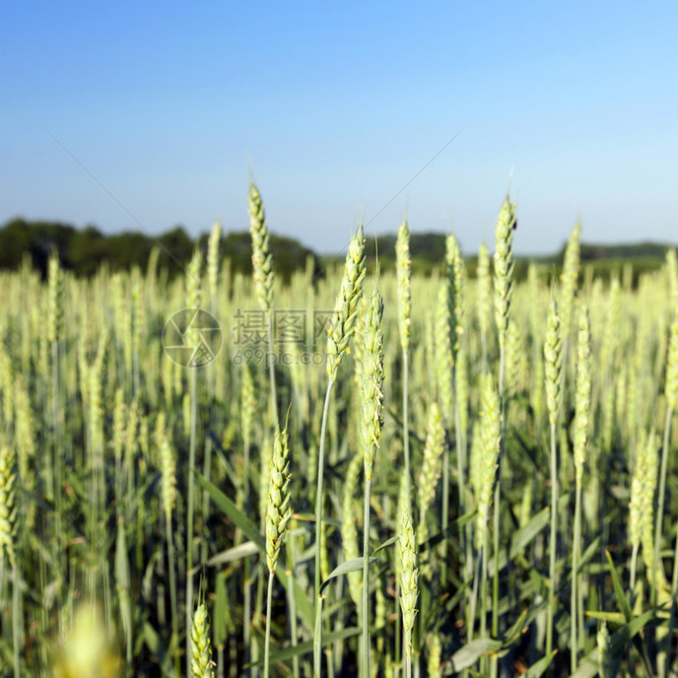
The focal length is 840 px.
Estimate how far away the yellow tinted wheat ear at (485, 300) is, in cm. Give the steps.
Endpoints: (484, 242), (483, 374)
True size ~ 11.4 cm
Apparent size = sqrt((484 - 483)**2 + (374 - 242)**2) = 132 px
Depth = focal length * true size / apparent size = 840 * 11.4 / 132 = 72.5 cm
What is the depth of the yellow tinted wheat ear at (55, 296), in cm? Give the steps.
Endpoints: (55, 250), (54, 343)
True size ~ 9.2 cm
Apparent size = sqrt((55 - 54)**2 + (343 - 250)**2) = 93 px
Depth = focal length * true size / apparent size = 840 * 9.2 / 93 = 83.1 cm
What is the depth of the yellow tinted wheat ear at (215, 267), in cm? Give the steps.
Endpoints: (217, 222), (211, 311)
True size ~ 7.4 cm
Apparent size = sqrt((217 - 211)**2 + (311 - 222)**2) = 89 px
Depth = focal length * true size / apparent size = 840 * 7.4 / 89 = 69.8 cm
